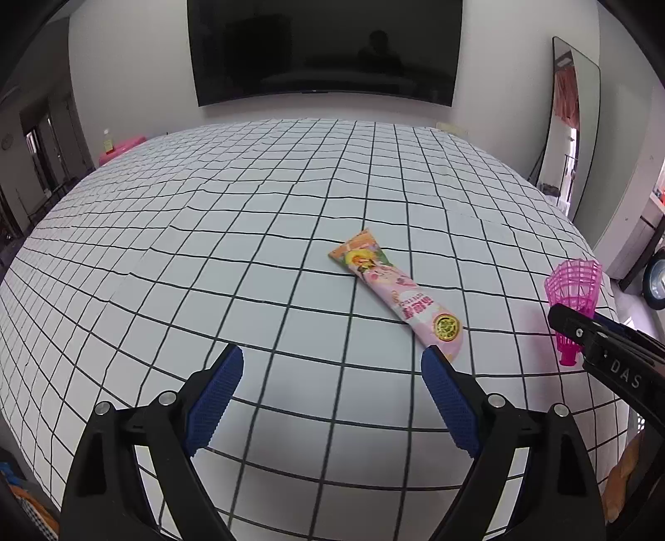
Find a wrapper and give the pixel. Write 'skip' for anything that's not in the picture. column 399, row 291
